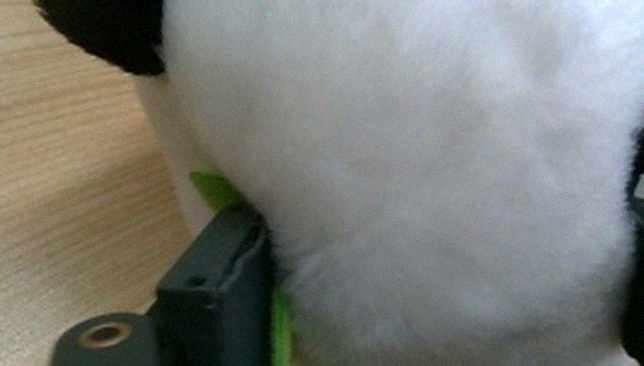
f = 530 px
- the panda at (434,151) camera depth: 7.2 cm
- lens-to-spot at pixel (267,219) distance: 8.6 cm
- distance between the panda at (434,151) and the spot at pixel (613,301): 3.8 cm
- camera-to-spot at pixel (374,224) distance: 7.7 cm
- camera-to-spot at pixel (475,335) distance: 7.6 cm
